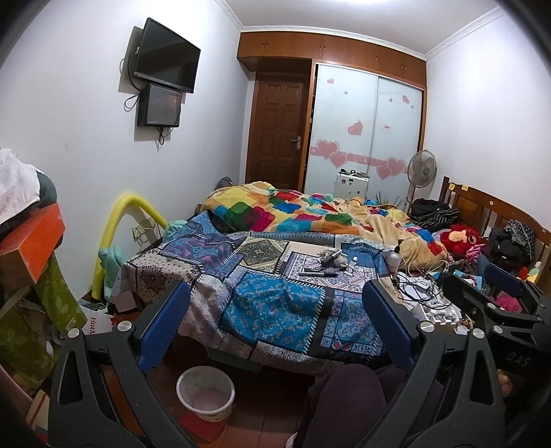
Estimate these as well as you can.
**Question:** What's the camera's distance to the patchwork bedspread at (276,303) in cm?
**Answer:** 56.0 centimeters

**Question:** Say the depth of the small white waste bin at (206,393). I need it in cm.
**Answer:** 56.1 centimeters

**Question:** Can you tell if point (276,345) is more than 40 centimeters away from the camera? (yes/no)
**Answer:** yes

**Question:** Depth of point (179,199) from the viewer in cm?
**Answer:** 174.8 centimeters

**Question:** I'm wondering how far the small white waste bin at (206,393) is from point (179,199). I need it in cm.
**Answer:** 157.5 centimeters

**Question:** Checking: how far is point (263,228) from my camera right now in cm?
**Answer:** 105.6 centimeters

